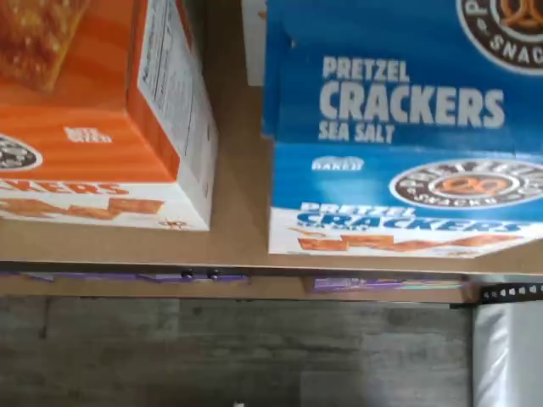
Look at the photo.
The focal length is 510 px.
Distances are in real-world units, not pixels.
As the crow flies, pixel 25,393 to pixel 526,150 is 1092 millimeters.
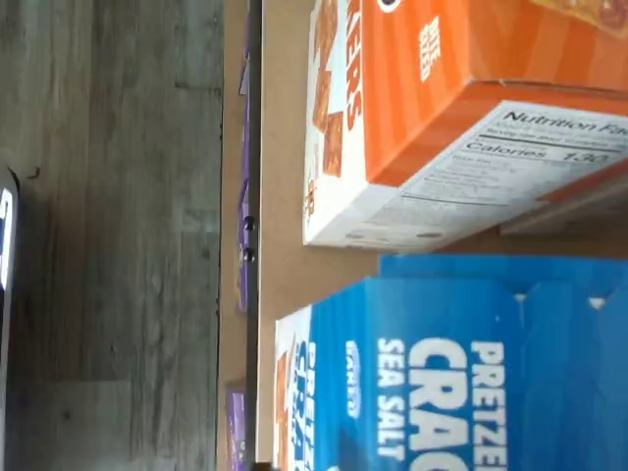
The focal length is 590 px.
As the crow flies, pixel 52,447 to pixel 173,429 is 182 millimeters.
